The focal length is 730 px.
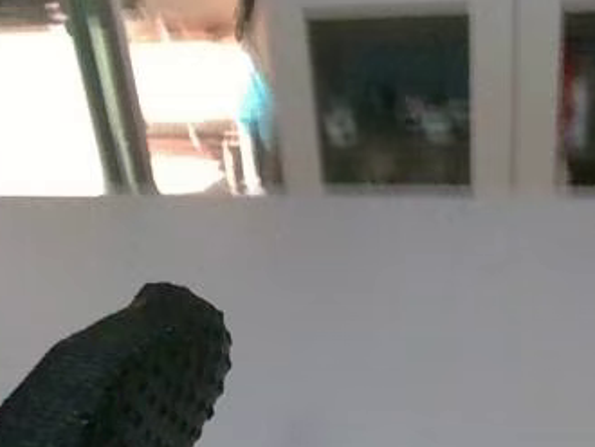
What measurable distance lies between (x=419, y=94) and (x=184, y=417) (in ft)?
3.093

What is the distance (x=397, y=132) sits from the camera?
103.6 cm

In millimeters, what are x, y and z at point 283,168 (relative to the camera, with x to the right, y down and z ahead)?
(-18, -77, 1041)

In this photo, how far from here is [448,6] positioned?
925 millimetres

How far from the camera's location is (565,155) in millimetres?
968

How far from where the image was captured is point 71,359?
3.09 inches

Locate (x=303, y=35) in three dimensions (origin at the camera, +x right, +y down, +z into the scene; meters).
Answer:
(0.009, -0.249, 0.980)

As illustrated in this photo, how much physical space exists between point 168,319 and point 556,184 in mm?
959

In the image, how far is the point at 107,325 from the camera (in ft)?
0.289

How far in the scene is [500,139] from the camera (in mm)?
967

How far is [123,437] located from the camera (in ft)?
0.245

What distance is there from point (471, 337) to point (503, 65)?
644mm

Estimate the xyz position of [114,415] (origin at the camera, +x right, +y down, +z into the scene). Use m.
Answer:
(-0.018, 0.019, 0.074)

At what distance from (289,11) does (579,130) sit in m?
0.424

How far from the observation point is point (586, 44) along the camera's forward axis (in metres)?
0.905

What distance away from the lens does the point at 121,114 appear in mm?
1512
